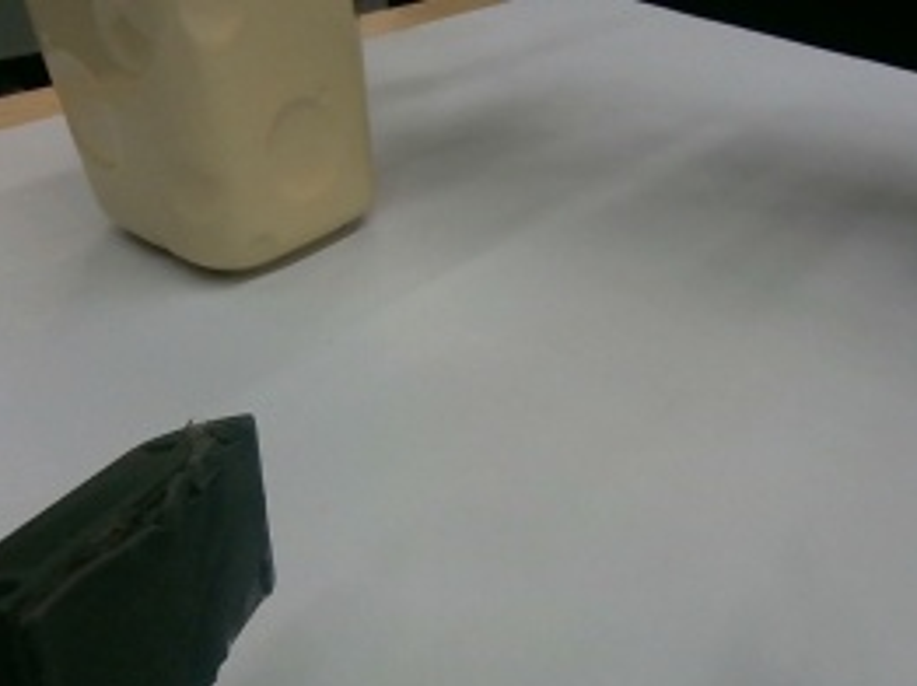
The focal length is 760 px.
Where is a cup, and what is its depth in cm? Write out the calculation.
Position in the image: (225, 120)
Endpoints: (71, 136), (369, 136)
Apparent size = 369 - 71 = 298 px
Real size ≈ 10.0 cm
Depth = focal length · real size / apparent size = 760 · 10.0 / 298 = 25.5 cm
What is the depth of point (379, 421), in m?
0.224
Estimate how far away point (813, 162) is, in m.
0.397
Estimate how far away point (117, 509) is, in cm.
6.9
